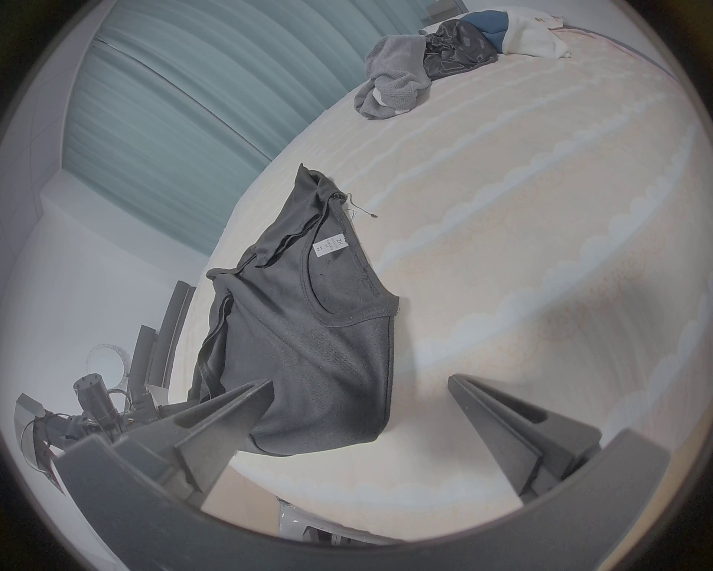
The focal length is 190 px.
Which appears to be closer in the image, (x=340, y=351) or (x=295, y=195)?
(x=340, y=351)

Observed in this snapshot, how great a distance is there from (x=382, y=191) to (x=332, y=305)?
12.6 cm

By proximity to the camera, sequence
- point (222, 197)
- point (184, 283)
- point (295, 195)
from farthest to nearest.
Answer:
point (184, 283), point (222, 197), point (295, 195)

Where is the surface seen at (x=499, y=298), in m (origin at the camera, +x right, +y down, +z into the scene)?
(0.076, 0.007, 0.087)

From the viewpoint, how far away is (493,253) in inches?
3.83

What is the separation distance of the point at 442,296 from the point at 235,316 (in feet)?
0.933

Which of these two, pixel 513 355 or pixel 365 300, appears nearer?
pixel 513 355

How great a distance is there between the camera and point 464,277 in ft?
0.343

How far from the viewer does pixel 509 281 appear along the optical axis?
0.086 metres

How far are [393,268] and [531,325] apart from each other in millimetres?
94

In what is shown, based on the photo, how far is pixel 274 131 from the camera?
1107mm

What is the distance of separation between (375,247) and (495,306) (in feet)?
0.333

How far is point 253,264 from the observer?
1.006 feet

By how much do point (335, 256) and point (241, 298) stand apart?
16.1 centimetres

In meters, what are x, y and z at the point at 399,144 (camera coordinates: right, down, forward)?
(0.054, -0.178, 0.205)

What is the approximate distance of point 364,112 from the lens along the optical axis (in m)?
0.285

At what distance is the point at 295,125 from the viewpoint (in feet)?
3.614

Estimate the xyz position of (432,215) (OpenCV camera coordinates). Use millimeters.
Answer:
(58, -54, 135)

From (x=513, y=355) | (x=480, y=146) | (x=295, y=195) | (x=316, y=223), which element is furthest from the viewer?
(x=295, y=195)

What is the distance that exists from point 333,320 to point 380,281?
0.047 metres

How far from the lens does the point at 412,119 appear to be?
0.214 meters

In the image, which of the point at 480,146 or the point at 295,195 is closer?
the point at 480,146

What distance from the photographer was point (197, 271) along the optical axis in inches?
77.91
